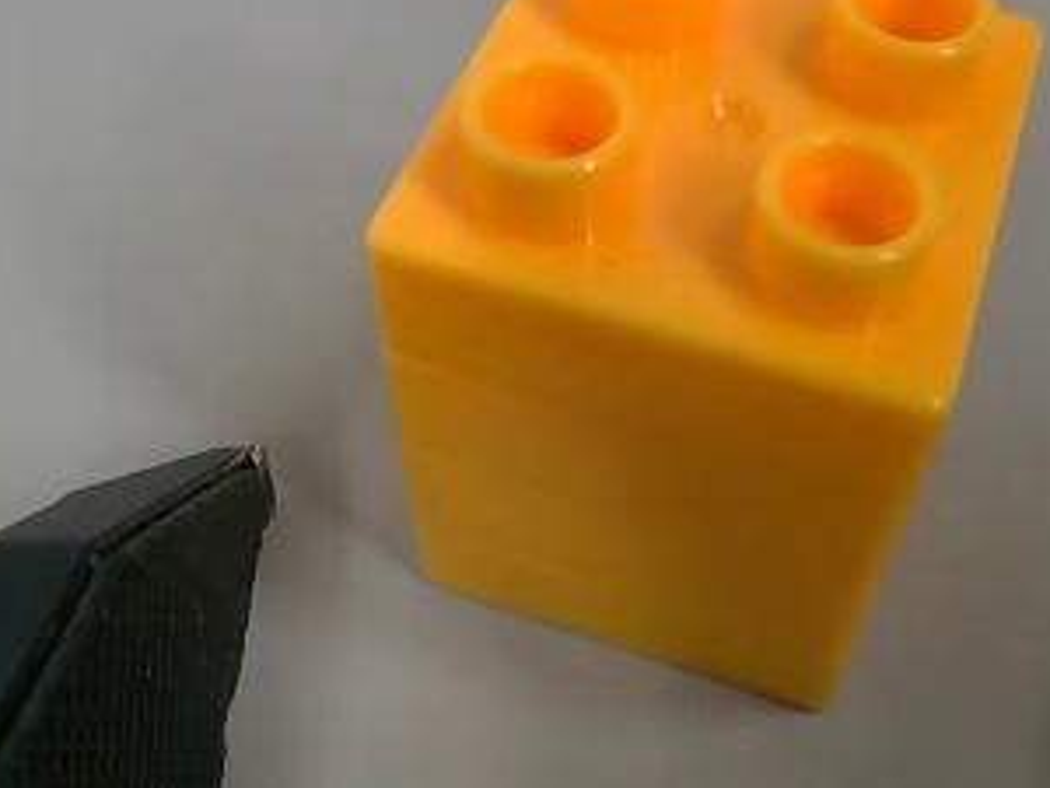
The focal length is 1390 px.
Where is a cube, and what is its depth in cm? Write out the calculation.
Pixel: (698, 330)
Edge pixels: (403, 171), (963, 363)
Apparent size = √((963 − 403)² + (363 − 171)²) = 592 px
Real size ≈ 3.3 cm
Distance = focal length × real size / apparent size = 1390 × 3.3 / 592 = 7.7 cm
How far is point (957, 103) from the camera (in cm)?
8.1
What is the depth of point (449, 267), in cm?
7.4
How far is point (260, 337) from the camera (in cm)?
11.2
